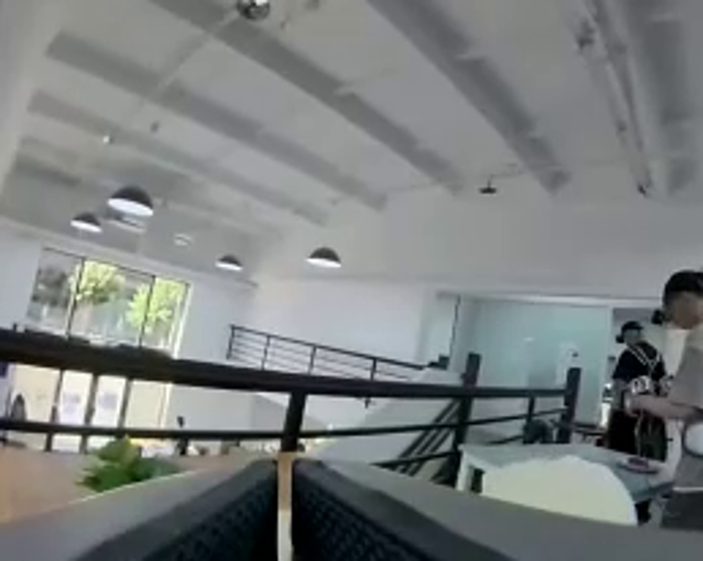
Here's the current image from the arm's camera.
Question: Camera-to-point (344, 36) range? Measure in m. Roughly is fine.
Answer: 3.4

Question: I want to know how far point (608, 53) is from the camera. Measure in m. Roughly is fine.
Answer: 2.6

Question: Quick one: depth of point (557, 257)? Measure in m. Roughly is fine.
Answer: 5.4

